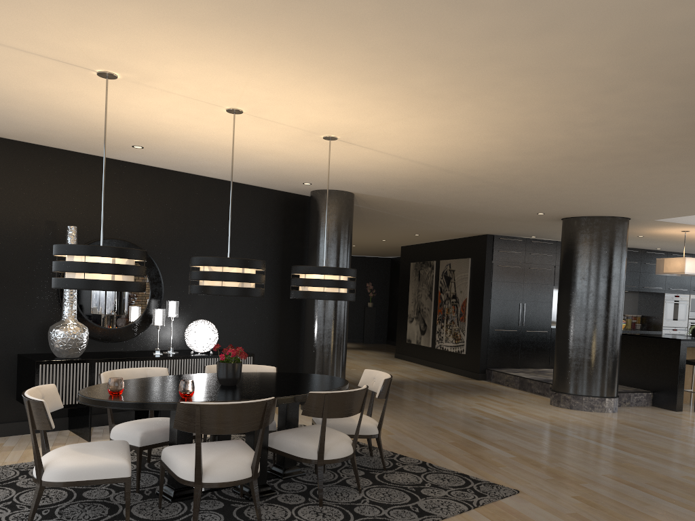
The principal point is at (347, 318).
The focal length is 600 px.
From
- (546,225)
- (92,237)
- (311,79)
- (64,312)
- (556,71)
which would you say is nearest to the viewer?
(556,71)

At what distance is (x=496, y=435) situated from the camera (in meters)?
6.63

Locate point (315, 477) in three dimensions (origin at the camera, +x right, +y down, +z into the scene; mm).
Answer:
(-248, 1258, 4708)

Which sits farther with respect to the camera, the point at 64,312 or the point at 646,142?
the point at 64,312

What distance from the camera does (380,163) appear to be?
225 inches

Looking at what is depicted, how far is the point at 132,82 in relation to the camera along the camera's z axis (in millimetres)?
3778

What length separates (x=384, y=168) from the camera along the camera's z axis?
5936mm

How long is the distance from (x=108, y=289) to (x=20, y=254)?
8.83 ft

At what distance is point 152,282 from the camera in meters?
6.42

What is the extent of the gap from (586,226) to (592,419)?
2675 millimetres

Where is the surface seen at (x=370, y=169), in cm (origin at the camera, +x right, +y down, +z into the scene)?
(24, -149, 603)

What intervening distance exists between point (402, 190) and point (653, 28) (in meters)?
4.47

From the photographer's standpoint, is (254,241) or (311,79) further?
(254,241)

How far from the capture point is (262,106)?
415cm

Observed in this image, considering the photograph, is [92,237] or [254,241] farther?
[254,241]

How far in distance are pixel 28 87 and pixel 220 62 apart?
1.53 meters

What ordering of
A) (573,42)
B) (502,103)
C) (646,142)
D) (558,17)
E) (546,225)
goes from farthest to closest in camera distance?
(546,225), (646,142), (502,103), (573,42), (558,17)

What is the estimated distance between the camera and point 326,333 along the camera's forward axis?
24.0 ft

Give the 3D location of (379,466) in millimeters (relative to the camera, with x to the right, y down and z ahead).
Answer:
(276, 1272, 5130)

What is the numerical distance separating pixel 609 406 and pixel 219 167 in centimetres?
612

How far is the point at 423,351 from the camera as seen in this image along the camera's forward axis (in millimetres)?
13358

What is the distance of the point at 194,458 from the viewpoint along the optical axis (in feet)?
11.9

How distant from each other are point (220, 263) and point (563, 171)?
3505 millimetres
